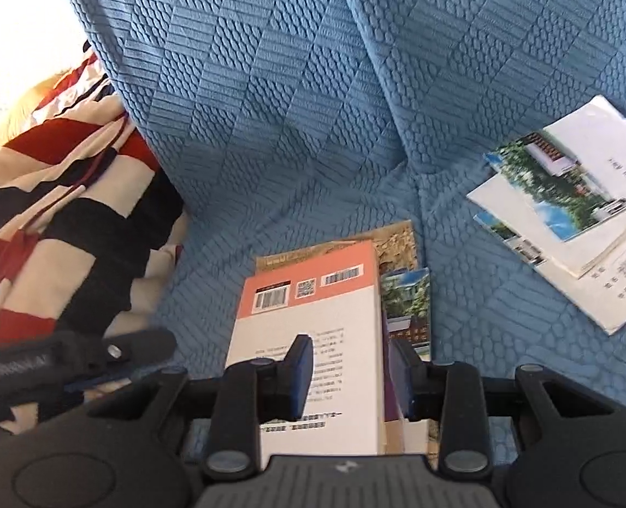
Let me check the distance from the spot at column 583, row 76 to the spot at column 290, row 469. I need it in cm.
The distance from the spot at column 583, row 76 to the spot at column 290, row 469 is 49.3cm.

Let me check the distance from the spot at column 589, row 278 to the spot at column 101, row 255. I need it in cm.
The distance from the spot at column 589, row 278 to the spot at column 101, row 255 is 56.7cm.

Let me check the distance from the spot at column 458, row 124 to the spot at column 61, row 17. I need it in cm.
The distance from the spot at column 458, row 124 to the spot at column 61, row 17 is 171.7cm.

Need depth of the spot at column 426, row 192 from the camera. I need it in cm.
From the viewpoint of this photo, the spot at column 426, row 192 is 44.7cm away.

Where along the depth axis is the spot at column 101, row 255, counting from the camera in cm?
Judging by eye, the spot at column 101, row 255 is 49.9cm from the camera.

